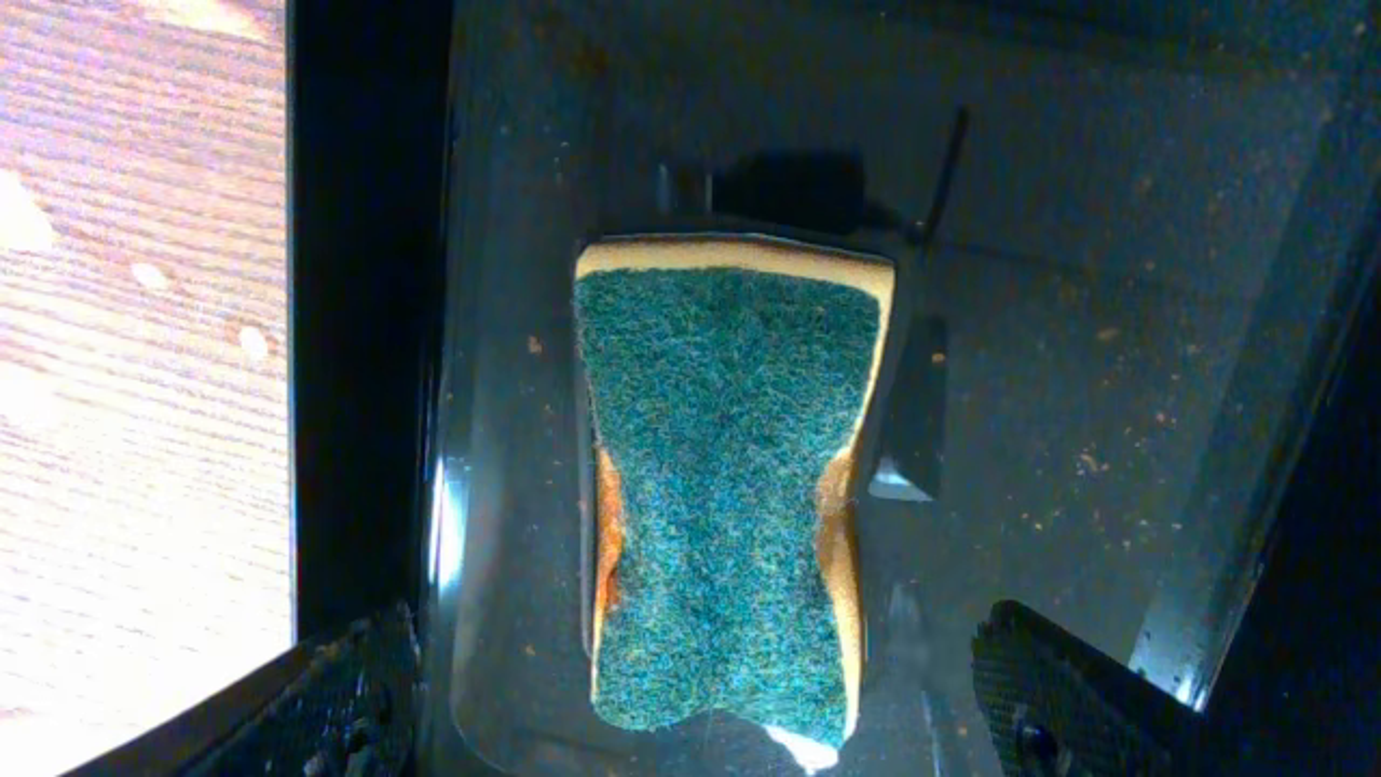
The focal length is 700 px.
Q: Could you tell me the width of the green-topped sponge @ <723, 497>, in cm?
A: I'd say 4.5 centimeters.
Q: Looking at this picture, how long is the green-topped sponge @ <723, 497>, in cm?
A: That's around 8.8 centimeters.
